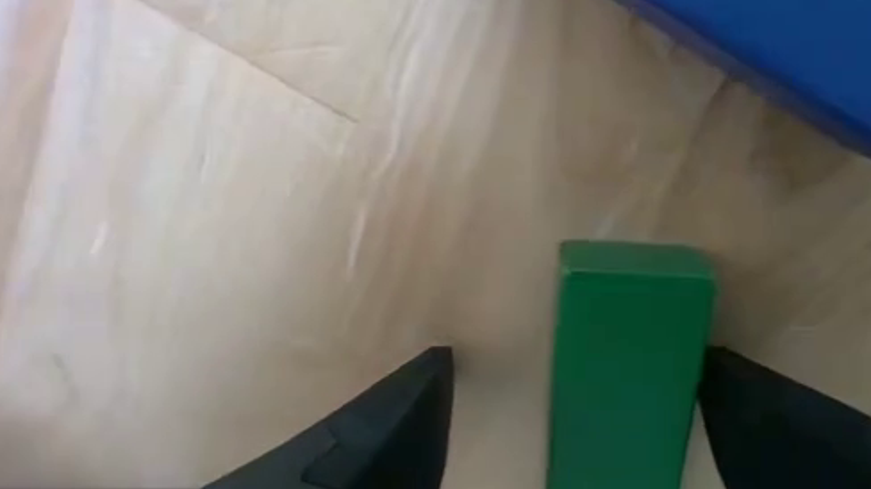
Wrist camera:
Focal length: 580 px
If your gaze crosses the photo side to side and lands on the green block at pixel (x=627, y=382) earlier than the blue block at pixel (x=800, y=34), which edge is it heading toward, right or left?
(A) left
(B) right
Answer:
B
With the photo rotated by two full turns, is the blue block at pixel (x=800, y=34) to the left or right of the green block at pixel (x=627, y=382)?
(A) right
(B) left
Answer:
A
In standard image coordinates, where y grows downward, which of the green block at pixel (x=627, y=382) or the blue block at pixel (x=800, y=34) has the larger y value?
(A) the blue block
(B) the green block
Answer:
B
